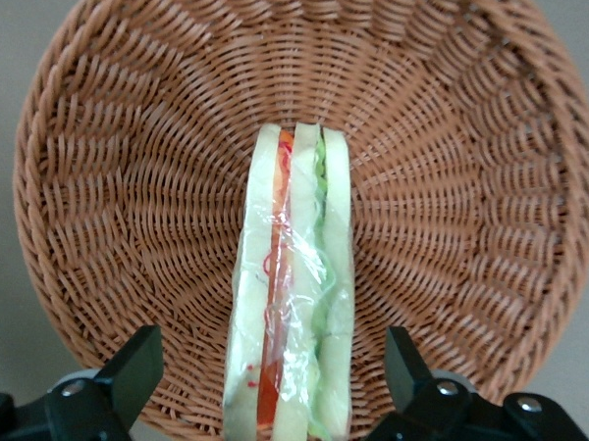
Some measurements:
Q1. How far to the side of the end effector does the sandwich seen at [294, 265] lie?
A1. Right by 8 mm.

